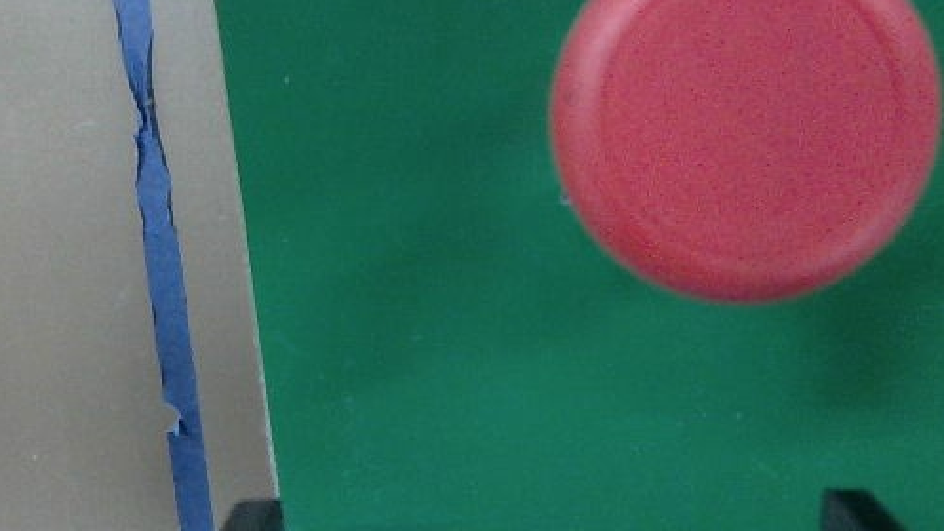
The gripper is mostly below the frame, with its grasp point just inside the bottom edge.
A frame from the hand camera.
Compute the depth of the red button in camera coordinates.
13.1 centimetres, roughly.
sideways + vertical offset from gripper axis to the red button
Move 2.8 centimetres right and 7.3 centimetres up.
